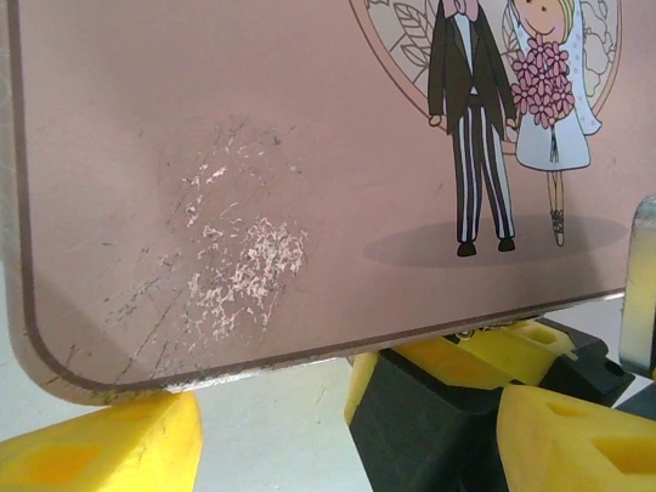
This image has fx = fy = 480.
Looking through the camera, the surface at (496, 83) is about 126 millimeters away.
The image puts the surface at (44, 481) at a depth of 66 millimeters.
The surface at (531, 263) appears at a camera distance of 132 millimeters.
